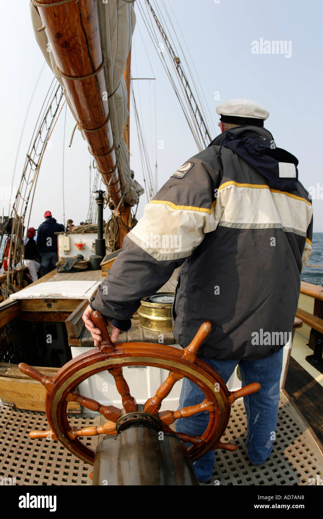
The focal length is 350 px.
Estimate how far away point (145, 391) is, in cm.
242.4
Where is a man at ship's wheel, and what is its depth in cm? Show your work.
Pixel: (223, 265)
Edge pixels: (204, 480), (233, 99)
Size in the image = √((233 − 204)² + (480 − 99)²) = 382 px
Actual size ≈ 159.1 cm
Distance from the camera = focal length × actual size ÷ size in the image = 350 × 159.1 ÷ 382 = 145.8 cm
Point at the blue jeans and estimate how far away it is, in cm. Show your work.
Pixel: (252, 403)
Edge pixels: (194, 467), (283, 348)
Size in the image = √((283 − 194)² + (467 − 348)²) = 149 px
Actual size ≈ 74.9 cm
Distance from the camera = focal length × actual size ÷ size in the image = 350 × 74.9 ÷ 149 = 175.9 cm
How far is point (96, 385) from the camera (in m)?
2.423
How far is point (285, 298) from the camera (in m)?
1.500
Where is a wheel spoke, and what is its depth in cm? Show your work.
Pixel: (175, 376)
Edge pixels: (149, 411), (210, 323)
Size in the image = √((210 − 149)² + (411 − 323)²) = 107 px
Actual size ≈ 43.5 cm
Distance from the camera = focal length × actual size ÷ size in the image = 350 × 43.5 ÷ 107 = 142.3 cm
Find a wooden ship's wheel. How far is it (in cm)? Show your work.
Pixel: (130, 410)
Edge pixels: (21, 370), (259, 387)
Size in the image = √((259 − 21)² + (387 − 370)²) = 239 px
Actual size ≈ 93.7 cm
Distance from the camera = focal length × actual size ÷ size in the image = 350 × 93.7 ÷ 239 = 137.2 cm
